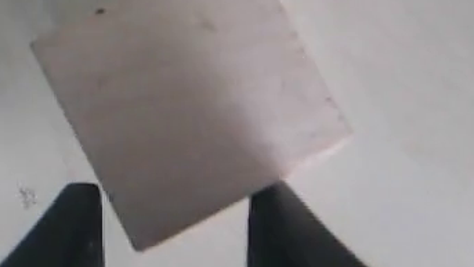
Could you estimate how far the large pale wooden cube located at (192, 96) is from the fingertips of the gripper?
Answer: about 2.6 centimeters
